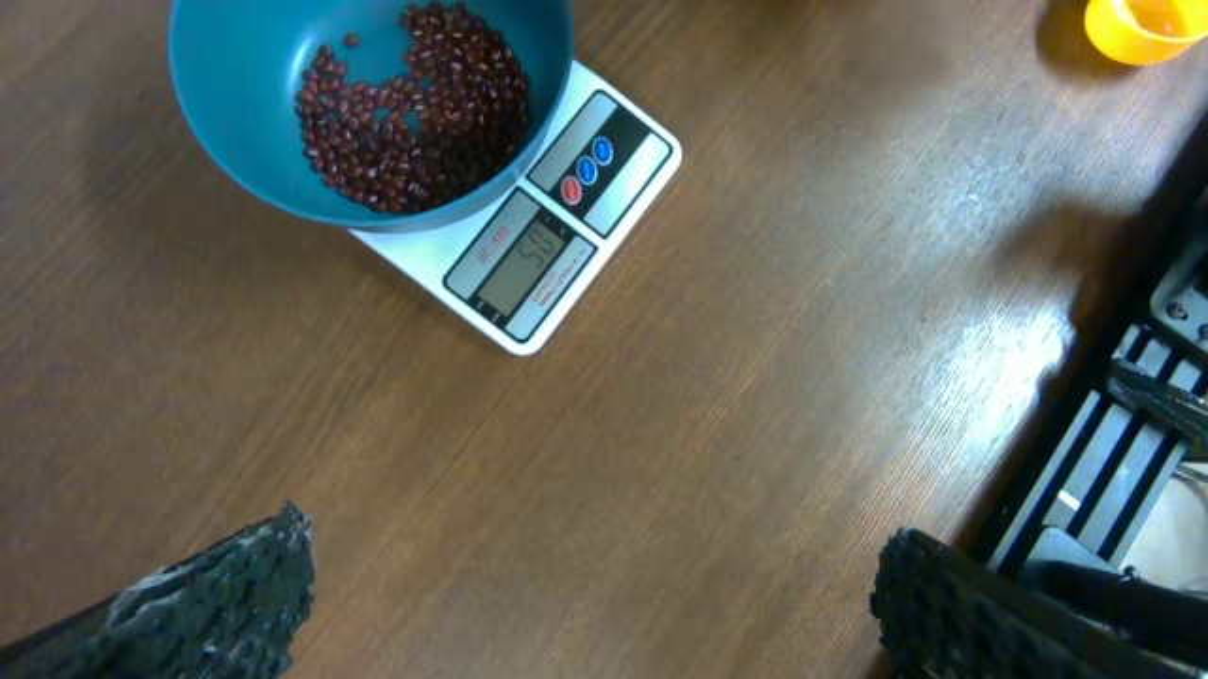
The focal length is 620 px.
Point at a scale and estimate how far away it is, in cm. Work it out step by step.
Location: (510, 264)
Edge pixels: (440, 299), (609, 84)
Size in pixels = sqrt((609 - 440)**2 + (299 - 84)**2) = 273 px
Actual size ~ 15.3 cm
Depth = focal length * actual size / size in pixels = 620 * 15.3 / 273 = 34.7 cm
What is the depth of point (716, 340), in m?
0.348
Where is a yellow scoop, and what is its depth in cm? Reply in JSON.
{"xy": [1142, 31], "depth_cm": 35.6}
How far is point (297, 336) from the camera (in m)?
0.336
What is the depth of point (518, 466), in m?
0.332
